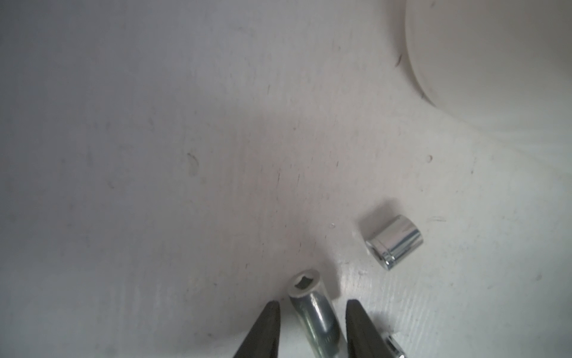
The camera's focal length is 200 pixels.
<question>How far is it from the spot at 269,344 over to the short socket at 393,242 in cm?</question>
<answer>Around 6.8 cm, point to point.</answer>
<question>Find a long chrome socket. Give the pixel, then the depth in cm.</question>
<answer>312,306, 8.9 cm</answer>
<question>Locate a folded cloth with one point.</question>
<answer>I don't see any folded cloth in this image.</answer>
